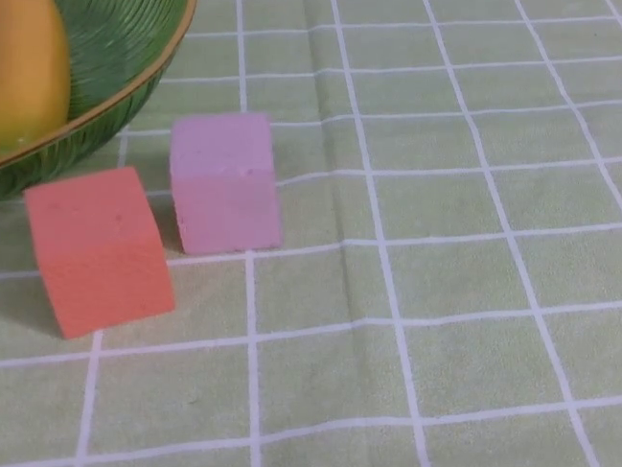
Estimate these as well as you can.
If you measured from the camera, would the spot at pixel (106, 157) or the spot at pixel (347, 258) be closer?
the spot at pixel (347, 258)
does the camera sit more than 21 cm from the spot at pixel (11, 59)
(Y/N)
Y
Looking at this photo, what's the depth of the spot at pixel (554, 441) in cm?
24.9 cm
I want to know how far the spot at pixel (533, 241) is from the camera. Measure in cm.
31.3 cm
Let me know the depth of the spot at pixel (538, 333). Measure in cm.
28.0 cm
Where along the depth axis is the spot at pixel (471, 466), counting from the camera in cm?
24.4 cm
